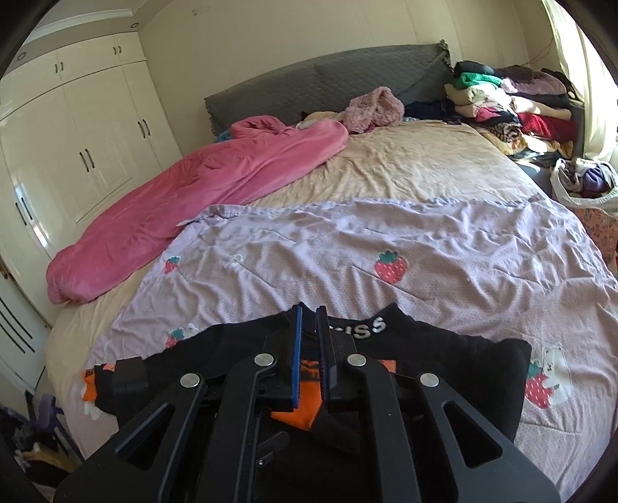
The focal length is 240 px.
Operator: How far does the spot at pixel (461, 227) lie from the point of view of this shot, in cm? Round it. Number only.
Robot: 38
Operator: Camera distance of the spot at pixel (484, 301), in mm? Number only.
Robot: 260
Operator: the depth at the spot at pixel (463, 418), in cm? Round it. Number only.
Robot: 4
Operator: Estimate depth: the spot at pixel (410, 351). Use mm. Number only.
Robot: 245
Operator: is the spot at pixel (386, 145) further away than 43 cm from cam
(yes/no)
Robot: yes
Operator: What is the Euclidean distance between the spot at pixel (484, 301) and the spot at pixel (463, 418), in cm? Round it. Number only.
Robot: 30
